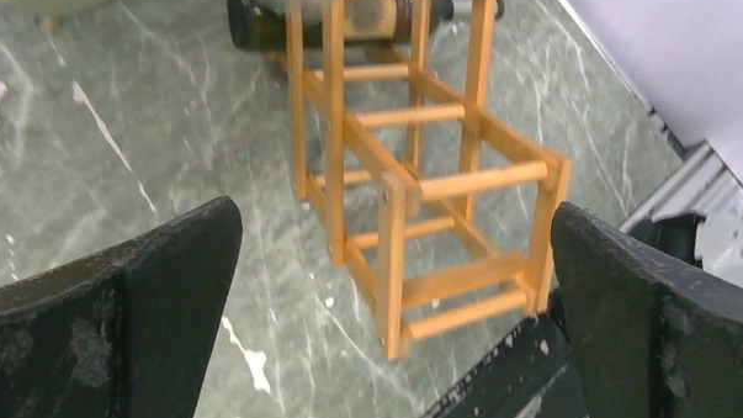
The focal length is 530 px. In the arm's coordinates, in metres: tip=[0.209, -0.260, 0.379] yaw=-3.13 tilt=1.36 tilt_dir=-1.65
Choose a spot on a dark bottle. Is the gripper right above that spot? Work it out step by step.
Dark bottle: at (265, 27)
Spot straight below the gripper: (249, 335)
Error right in the picture ≈ -0.032 m (as if seen from straight overhead; perspective puts the point's pixel right of the landing spot)
Error up in the picture ≈ 0.245 m
Picture right, in the arm's axes = (cos(yaw), sin(yaw)) = (cos(-3.13), sin(-3.13)) = (-1.000, -0.012)
Picture up, in the arm's axes = (-sin(yaw), cos(yaw)) = (0.012, -1.000)
Move = error right · picture right + error up · picture up = -0.032 · (-1.000, -0.012) + 0.245 · (0.012, -1.000) = (0.035, -0.245) m
Target = tip + move = (0.209, -0.260) + (0.035, -0.245) = (0.244, -0.505) m
Length of the move = √(0.035² + (-0.245)²) = 0.247 m
Lined up (within 0.02 m)? 0.247 ≥ 0.02, so no
